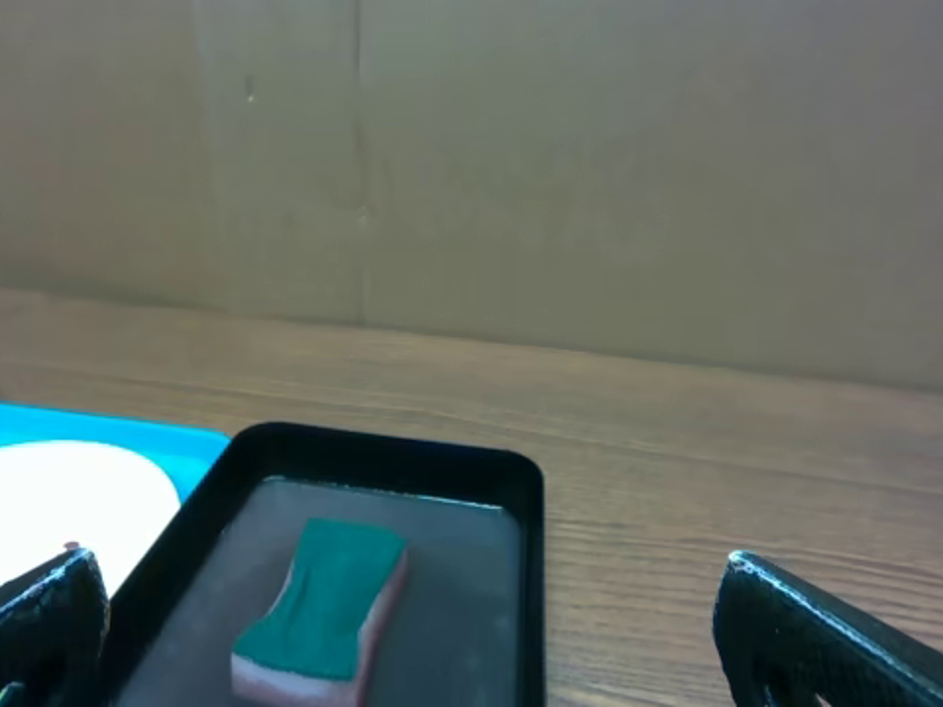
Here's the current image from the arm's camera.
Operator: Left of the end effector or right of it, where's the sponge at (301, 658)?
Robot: It's left for the sponge at (301, 658).
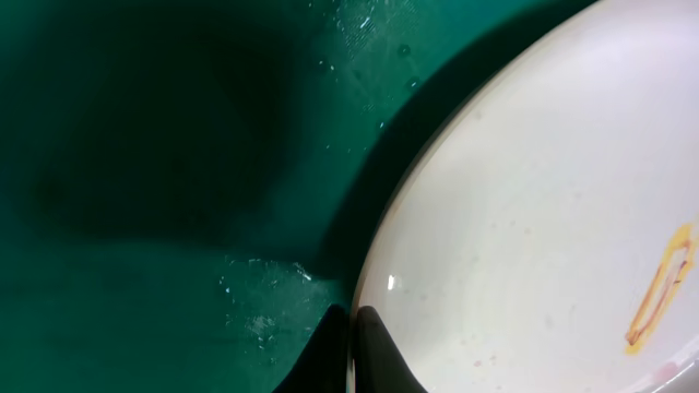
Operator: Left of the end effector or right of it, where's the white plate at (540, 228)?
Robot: It's right for the white plate at (540, 228).
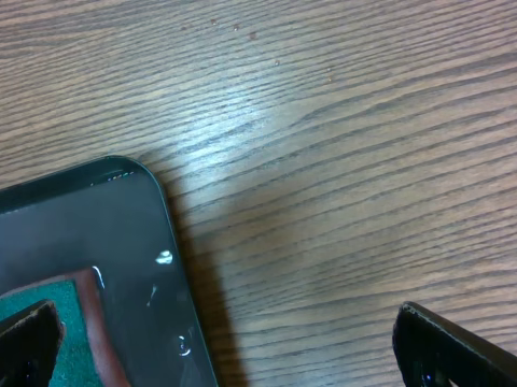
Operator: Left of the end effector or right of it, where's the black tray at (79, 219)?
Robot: It's left for the black tray at (79, 219).
